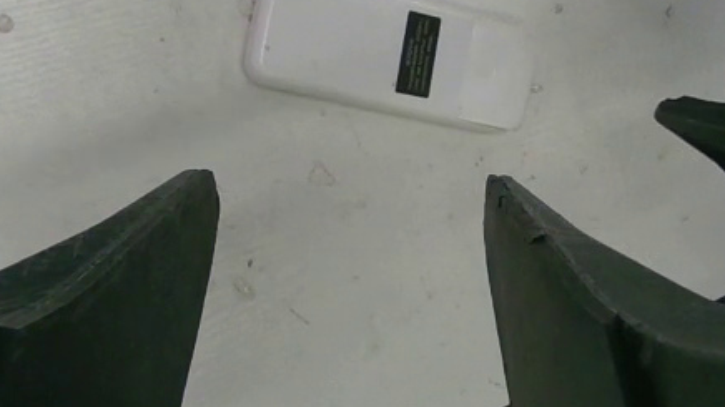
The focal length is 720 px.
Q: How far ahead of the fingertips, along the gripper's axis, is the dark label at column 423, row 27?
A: It's 15.1 centimeters.
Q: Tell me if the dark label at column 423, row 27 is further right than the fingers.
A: Yes
